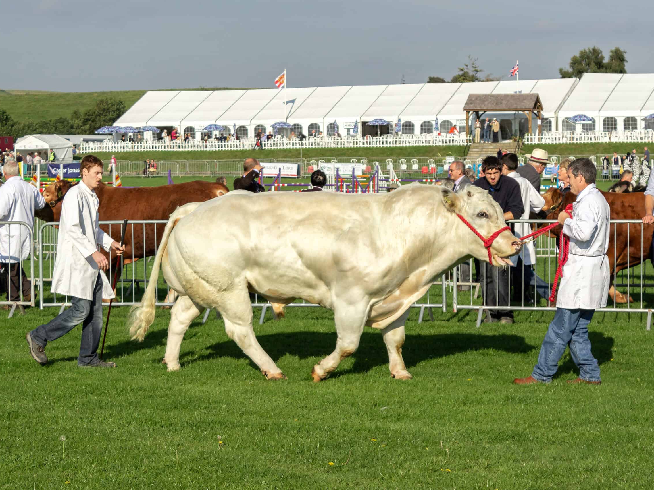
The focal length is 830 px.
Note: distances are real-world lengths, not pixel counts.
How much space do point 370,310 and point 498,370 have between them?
1700 millimetres

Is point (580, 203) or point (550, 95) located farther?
point (550, 95)

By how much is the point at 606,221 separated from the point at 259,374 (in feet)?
12.0

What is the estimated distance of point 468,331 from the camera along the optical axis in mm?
10591

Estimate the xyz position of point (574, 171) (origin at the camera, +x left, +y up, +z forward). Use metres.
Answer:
(-2.24, 0.67, 7.50)

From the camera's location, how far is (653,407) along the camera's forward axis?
6941 mm

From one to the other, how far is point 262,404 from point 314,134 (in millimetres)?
60706

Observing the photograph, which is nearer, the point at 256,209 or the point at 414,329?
the point at 256,209

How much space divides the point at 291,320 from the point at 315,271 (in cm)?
386

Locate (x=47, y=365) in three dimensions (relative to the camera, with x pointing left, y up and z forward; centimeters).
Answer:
(297, -129, 885)

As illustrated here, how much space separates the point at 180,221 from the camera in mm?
8032

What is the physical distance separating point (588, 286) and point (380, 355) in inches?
107

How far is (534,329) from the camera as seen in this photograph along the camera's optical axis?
10.6 m

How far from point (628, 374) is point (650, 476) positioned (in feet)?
9.93

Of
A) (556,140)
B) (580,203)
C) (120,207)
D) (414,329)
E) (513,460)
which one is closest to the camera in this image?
(513,460)

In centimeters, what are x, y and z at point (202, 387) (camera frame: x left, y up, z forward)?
(117, -134, 780)

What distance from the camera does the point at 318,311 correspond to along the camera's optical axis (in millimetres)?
12220

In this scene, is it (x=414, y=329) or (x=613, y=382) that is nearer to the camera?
(x=613, y=382)

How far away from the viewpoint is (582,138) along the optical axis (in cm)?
5811

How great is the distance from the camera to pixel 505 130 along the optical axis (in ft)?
215

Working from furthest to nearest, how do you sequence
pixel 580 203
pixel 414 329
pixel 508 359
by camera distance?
pixel 414 329 > pixel 508 359 > pixel 580 203

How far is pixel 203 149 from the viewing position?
65.1 m

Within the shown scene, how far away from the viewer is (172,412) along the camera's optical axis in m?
6.94
